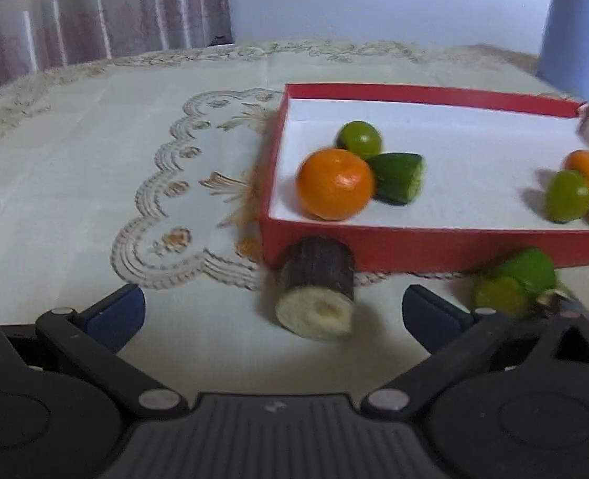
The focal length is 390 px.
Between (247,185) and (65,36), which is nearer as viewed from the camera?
(247,185)

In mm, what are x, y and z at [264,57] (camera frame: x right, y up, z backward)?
(-39, 236, -473)

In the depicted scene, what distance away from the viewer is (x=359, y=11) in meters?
0.979

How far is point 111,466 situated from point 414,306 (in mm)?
105

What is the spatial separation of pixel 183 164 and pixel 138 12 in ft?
2.623

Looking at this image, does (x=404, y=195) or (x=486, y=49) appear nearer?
(x=404, y=195)

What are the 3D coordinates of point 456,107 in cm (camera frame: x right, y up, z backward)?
(14.3, 11.2, -30.9)

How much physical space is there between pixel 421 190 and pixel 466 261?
0.254 ft

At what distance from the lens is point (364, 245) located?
0.179 m

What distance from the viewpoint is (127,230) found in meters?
0.222

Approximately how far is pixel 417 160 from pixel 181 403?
0.196m

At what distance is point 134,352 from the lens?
6.24 inches

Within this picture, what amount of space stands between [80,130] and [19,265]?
19.1cm

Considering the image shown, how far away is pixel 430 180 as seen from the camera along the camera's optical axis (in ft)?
0.833

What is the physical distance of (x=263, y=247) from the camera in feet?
0.620

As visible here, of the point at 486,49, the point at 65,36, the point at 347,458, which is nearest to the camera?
the point at 347,458

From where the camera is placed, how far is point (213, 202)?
0.242m

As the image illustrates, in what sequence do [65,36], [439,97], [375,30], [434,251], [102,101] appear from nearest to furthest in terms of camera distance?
[434,251]
[439,97]
[102,101]
[65,36]
[375,30]

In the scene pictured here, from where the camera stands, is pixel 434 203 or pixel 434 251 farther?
pixel 434 203

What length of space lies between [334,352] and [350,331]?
0.013m

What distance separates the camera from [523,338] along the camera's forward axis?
8.3cm

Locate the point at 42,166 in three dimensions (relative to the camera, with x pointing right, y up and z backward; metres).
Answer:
(-0.216, 0.058, -0.282)

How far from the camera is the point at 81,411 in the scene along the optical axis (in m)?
0.055
